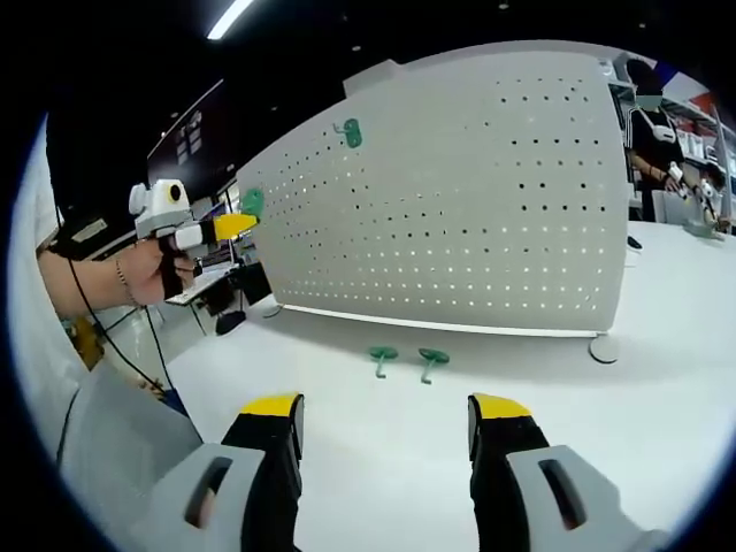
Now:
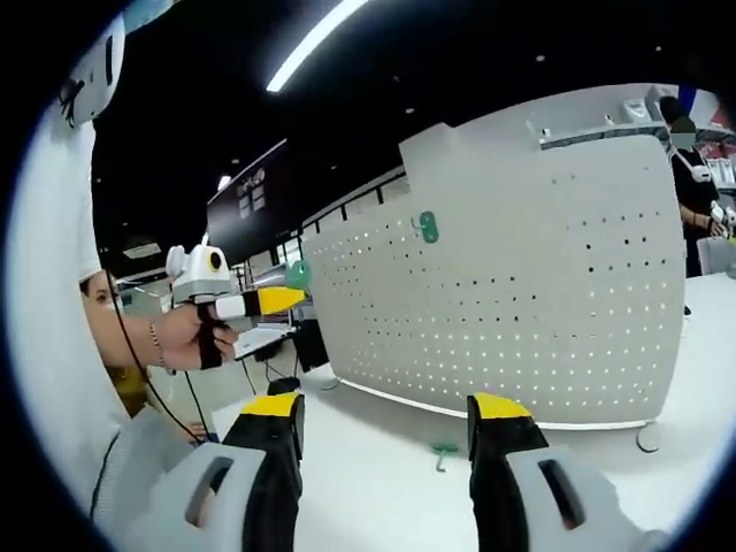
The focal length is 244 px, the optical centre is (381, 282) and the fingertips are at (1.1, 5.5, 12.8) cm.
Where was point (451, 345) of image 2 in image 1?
[384, 263]
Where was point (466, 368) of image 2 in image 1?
[400, 285]
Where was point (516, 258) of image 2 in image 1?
[445, 171]
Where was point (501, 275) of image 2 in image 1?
[431, 191]
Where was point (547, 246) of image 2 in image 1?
[476, 160]
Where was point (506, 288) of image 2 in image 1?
[437, 203]
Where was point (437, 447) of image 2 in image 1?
[375, 354]
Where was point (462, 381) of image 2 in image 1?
[399, 298]
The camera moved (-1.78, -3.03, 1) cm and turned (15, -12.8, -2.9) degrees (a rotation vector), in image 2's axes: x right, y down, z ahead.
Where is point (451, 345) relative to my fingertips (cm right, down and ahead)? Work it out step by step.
In image 1: (384, 263)
Lens distortion: too large to triangulate
Estimated depth ≈ 35.0 cm
Right of the camera ≈ 10.6 cm
Down from the camera ≈ 9.5 cm
From the fingertips = (right, down, depth) − fingertips = (10.6, 9.5, 35.0) − (1.1, 5.5, 12.8) = (9.5, 4.0, 22.2) cm
If I closed now, would that point be between the fingertips? no
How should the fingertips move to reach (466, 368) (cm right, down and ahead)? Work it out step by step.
In image 1: (400, 285)
Lens distortion: too large to triangulate
Estimated depth ≈ 33.8 cm
Right of the camera ≈ 12.9 cm
Down from the camera ≈ 13.0 cm
From the fingertips = (right, down, depth) − fingertips = (12.9, 13.0, 33.8) − (1.1, 5.5, 12.8) = (11.8, 7.5, 21.0) cm
If I closed now, would that point be between the fingertips? no
